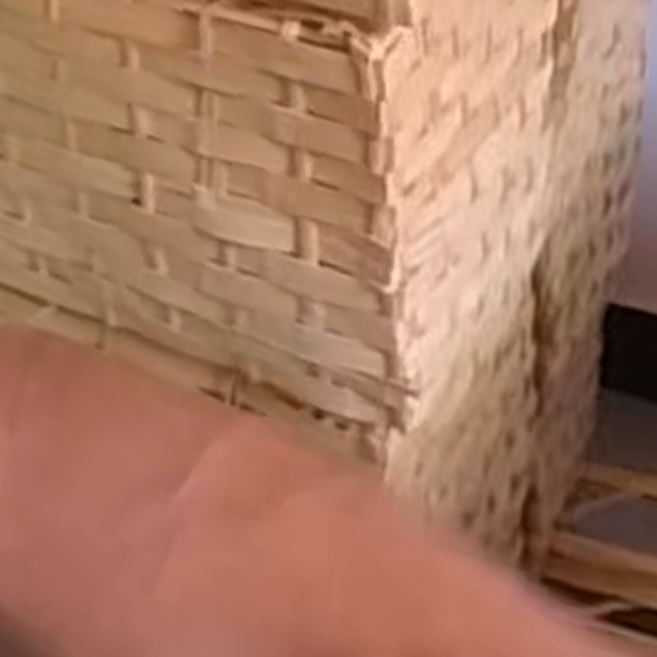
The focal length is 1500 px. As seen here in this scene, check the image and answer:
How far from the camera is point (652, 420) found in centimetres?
127.2

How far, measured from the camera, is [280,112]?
2.016 ft

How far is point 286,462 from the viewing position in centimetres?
35.3

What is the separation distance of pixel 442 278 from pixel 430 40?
114 mm

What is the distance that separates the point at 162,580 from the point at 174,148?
1.161 feet

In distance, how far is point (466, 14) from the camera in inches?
24.67

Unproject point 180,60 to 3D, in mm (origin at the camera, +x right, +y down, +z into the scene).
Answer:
(-63, -114, 628)

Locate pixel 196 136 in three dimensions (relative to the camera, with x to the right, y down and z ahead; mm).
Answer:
(-58, -84, 648)

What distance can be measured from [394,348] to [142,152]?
0.143 meters

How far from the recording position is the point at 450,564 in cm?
33.5

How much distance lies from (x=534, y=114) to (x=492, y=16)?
9.6cm

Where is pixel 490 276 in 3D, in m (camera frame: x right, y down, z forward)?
(0.077, -0.025, 0.720)

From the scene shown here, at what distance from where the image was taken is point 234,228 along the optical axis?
66.8 cm

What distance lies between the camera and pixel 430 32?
0.606 meters

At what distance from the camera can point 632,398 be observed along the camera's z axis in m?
1.265

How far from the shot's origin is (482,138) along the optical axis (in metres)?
0.674
